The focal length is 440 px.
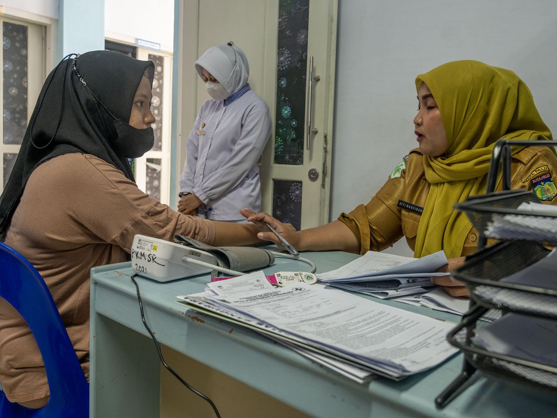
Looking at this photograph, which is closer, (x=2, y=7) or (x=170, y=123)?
(x=2, y=7)

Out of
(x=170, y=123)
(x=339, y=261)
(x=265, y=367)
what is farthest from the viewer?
(x=170, y=123)

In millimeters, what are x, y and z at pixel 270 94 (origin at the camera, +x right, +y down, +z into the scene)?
(-45, -640, 2482)

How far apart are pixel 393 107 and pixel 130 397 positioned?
1.65m

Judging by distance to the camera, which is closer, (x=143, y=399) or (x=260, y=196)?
(x=143, y=399)

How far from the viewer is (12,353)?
94 centimetres

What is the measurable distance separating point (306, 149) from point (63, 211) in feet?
4.84

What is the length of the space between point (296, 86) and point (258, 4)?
53 cm

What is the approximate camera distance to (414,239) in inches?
56.6

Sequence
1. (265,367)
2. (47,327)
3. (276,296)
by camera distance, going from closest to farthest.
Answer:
(265,367) < (276,296) < (47,327)

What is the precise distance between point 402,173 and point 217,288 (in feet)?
3.08

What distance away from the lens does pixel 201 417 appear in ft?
3.88

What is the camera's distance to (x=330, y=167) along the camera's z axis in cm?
231

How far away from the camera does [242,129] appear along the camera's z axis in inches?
93.0

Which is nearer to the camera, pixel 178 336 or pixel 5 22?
pixel 178 336

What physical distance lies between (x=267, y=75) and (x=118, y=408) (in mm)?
1945

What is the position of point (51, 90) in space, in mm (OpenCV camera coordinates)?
(-586, -306, 1153)

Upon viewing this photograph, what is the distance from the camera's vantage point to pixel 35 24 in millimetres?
4019

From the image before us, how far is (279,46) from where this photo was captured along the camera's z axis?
2.42 metres

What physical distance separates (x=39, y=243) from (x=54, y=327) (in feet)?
0.69

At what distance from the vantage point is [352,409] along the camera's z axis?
1.62 ft

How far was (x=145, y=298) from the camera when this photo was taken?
0.74 metres

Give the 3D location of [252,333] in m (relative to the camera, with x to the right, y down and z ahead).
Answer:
(-0.03, 0.17, 0.59)
